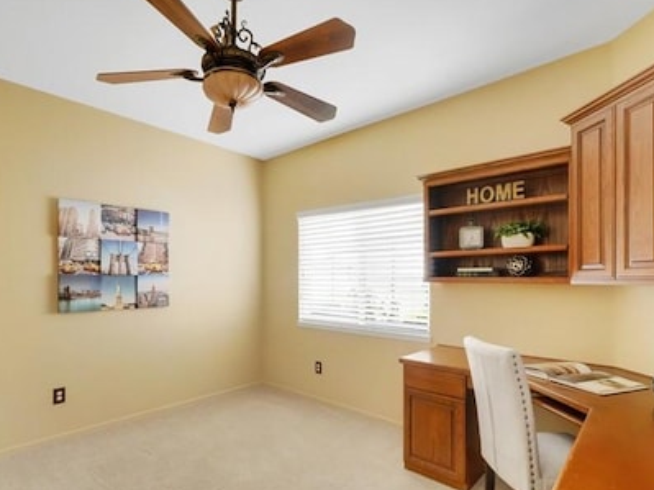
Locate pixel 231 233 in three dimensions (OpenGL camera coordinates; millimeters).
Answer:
(-1098, 108, -4187)

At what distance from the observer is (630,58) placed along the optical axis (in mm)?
2395

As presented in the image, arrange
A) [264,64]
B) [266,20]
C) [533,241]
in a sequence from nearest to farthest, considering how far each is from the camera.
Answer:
[264,64], [266,20], [533,241]

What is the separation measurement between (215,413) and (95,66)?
9.78 feet

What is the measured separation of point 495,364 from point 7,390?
3249 mm

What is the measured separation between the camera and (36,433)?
8.56 feet

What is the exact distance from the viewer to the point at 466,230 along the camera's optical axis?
2899 mm

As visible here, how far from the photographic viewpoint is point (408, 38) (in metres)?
2.40

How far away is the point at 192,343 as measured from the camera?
145 inches

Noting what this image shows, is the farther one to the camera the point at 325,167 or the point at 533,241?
the point at 325,167

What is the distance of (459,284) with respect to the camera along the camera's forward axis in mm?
3002

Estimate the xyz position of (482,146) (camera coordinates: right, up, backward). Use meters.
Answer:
(1.16, 0.72, -2.98)

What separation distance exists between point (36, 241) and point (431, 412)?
3136mm

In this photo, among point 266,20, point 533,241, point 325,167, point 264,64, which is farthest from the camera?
point 325,167

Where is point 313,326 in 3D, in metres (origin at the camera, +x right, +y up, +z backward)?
(-0.16, -0.90, -3.94)

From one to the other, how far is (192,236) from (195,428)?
185 centimetres

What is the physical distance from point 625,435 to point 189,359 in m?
3.43

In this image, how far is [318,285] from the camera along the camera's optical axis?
13.1ft

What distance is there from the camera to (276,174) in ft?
14.6

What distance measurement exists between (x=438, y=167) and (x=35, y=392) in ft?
12.0

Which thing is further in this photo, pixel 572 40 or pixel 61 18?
pixel 572 40

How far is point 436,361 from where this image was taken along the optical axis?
95.6 inches

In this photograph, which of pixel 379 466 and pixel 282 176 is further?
pixel 282 176
